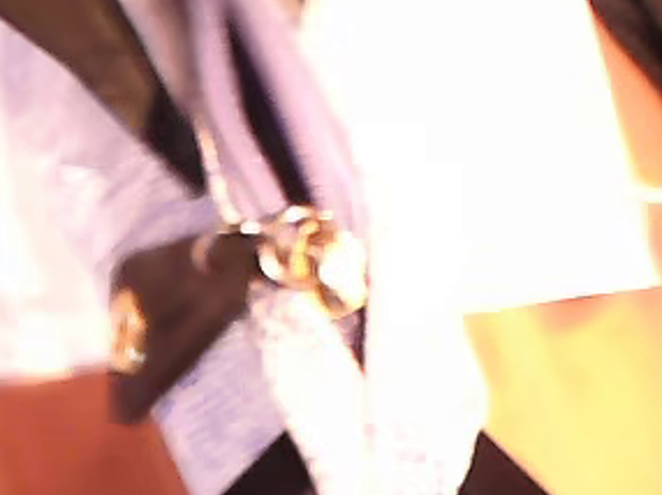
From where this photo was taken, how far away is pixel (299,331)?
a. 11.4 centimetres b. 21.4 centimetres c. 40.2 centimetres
a
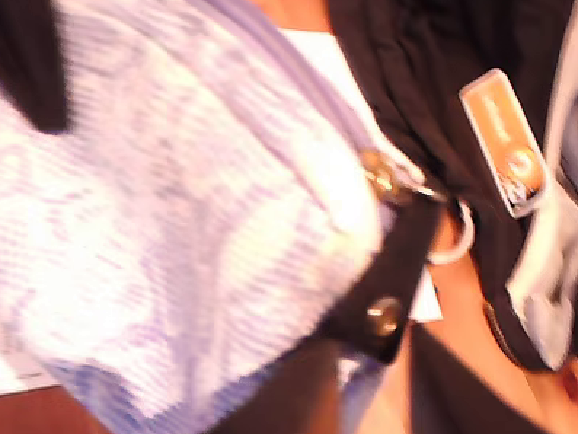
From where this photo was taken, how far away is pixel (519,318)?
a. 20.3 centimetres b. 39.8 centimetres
b
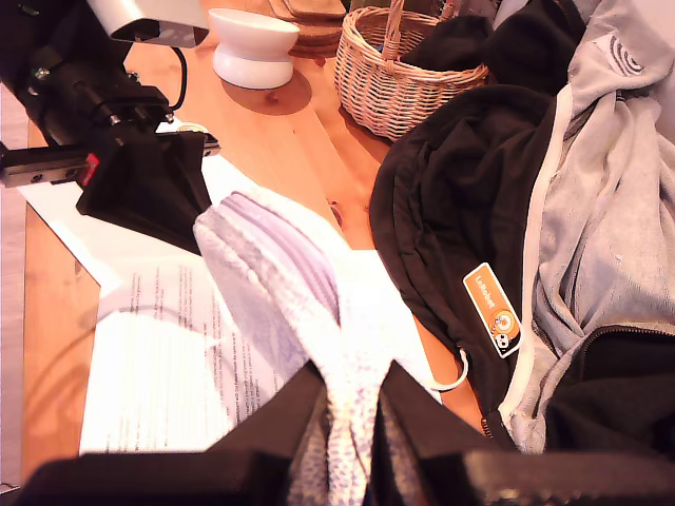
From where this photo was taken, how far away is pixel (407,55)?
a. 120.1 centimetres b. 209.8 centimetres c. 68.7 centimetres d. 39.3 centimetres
c
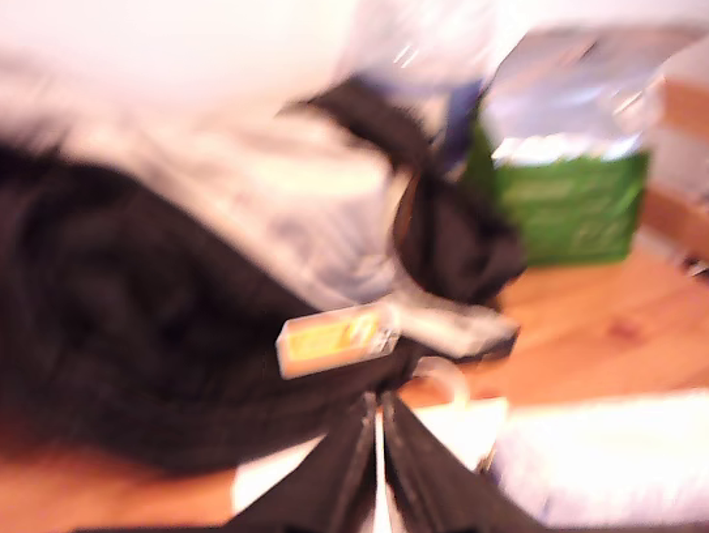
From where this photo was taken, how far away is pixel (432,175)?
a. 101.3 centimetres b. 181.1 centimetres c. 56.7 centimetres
c
